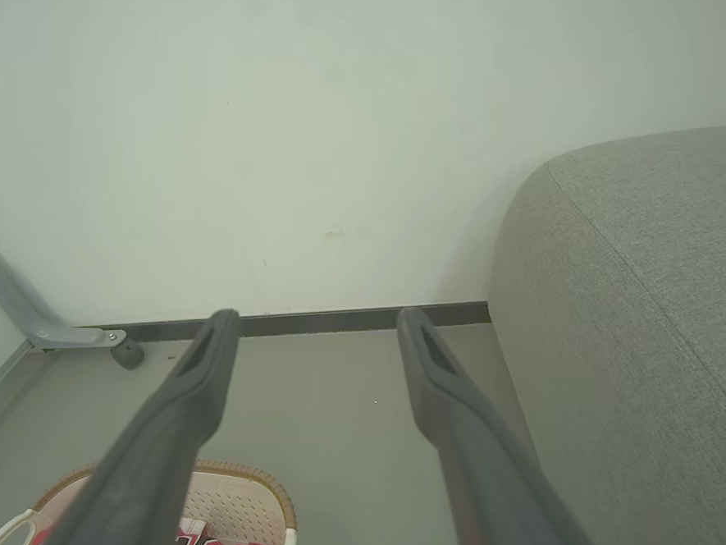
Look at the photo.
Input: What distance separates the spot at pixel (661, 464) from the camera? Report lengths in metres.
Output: About 0.221 m
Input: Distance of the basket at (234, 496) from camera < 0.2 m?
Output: Nope
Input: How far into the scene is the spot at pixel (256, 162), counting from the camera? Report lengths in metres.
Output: About 0.574 m
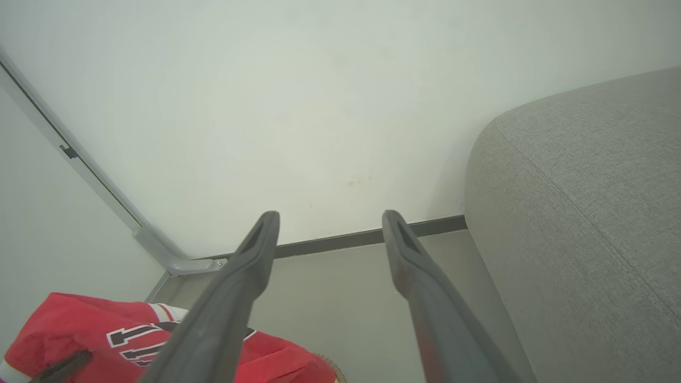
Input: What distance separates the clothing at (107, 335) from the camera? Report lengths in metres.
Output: About 0.184 m
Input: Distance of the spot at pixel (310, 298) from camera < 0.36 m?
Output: Nope
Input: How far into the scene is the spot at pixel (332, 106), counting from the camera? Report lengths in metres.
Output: About 0.507 m
